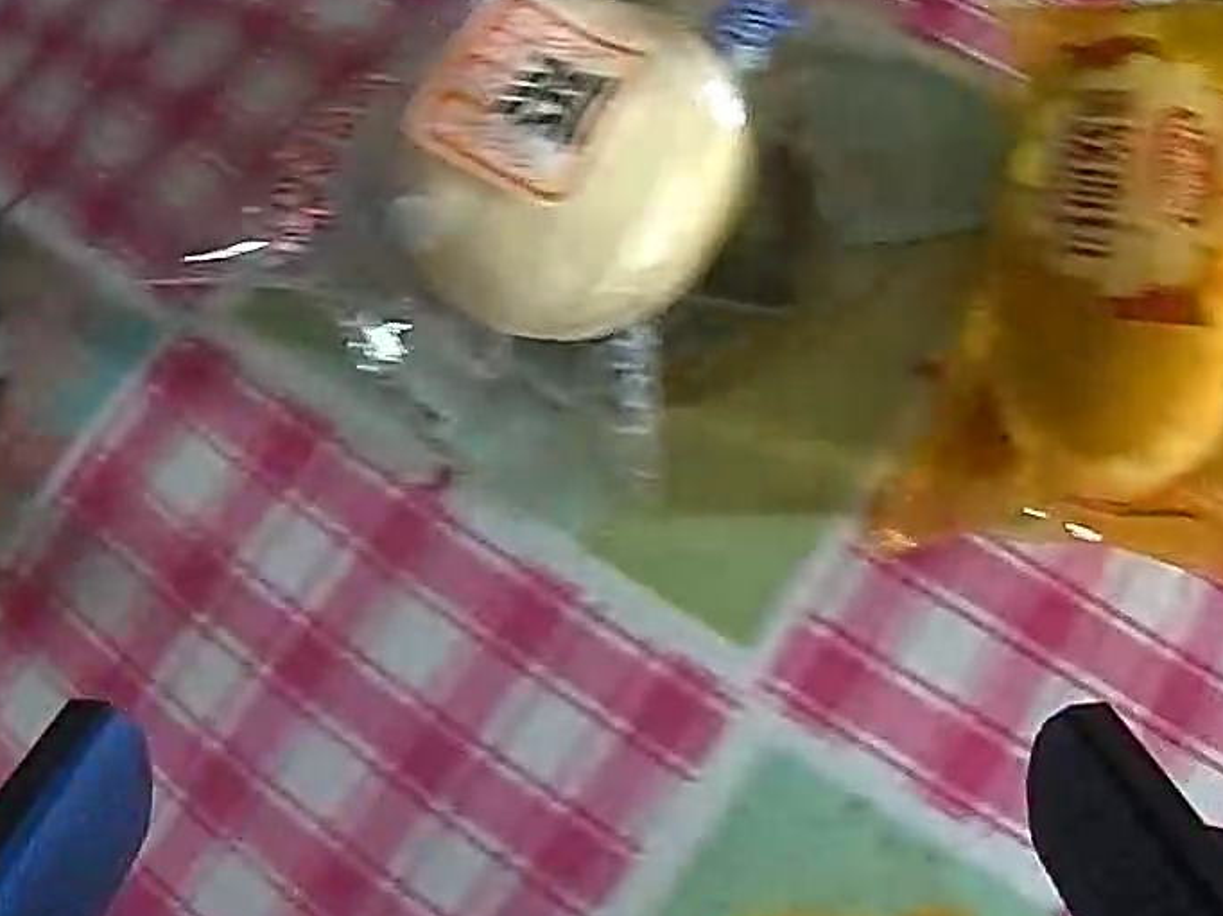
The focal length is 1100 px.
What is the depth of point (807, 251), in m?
0.193
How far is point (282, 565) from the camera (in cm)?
18.3
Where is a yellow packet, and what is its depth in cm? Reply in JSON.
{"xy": [1119, 391], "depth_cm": 13.9}
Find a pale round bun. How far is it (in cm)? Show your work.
Pixel: (571, 237)
Opposite edges: (403, 136), (742, 203)
Apparent size = sqrt((742 - 403)**2 + (203 - 136)**2) = 346 px
Physical size ~ 5.4 cm
Depth = focal length * physical size / apparent size = 1100 * 5.4 / 346 = 17.2 cm
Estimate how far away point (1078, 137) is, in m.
0.152
